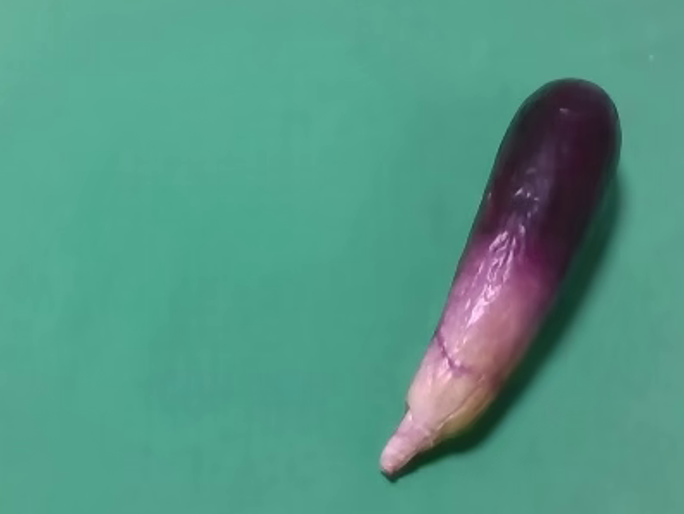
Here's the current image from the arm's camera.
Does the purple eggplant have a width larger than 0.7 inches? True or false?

True

